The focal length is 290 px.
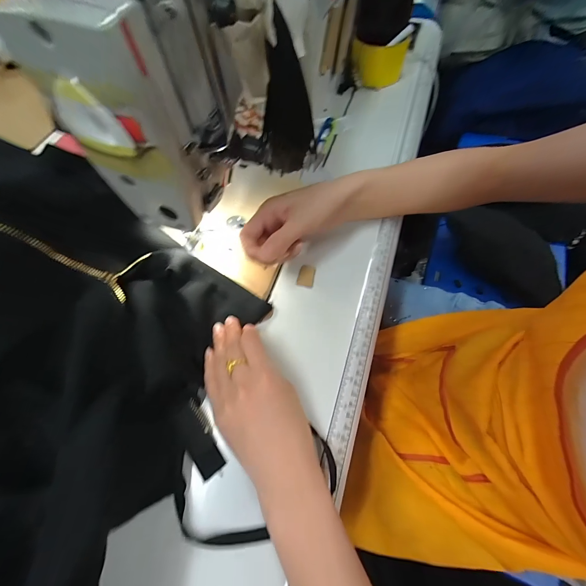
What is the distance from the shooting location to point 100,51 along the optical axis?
0.453 ft

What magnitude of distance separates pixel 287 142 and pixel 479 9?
100.7 cm

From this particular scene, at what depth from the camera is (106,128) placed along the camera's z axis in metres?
0.18

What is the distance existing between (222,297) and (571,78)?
4.393 ft

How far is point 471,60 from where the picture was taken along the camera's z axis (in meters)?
0.84

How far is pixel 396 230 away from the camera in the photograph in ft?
1.17

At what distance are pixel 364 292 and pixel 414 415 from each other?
23.6 cm

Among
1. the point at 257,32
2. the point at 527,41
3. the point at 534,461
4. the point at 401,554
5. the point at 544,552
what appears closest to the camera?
the point at 257,32

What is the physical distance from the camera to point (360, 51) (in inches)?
16.99

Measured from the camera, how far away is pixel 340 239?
34.0 centimetres

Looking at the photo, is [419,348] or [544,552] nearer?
[544,552]

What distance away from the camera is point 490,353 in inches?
14.09

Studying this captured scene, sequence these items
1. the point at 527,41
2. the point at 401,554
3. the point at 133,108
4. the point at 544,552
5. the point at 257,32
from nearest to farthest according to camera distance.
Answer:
the point at 133,108 → the point at 257,32 → the point at 544,552 → the point at 401,554 → the point at 527,41

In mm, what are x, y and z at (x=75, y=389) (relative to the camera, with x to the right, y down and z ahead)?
(-164, 73, 219)

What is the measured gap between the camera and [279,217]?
27.8cm

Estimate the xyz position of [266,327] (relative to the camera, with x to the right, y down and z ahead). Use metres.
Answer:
(-0.027, 0.034, 0.293)

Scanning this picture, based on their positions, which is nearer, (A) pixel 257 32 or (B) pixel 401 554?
(A) pixel 257 32

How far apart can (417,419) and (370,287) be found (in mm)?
236

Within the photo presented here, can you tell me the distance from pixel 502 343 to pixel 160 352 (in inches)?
15.39

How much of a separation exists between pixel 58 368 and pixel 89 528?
0.376ft

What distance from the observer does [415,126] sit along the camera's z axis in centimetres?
43.4

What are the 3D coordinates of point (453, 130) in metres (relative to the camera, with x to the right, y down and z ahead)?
(0.473, -0.481, 0.856)

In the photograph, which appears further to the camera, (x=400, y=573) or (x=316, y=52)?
(x=400, y=573)
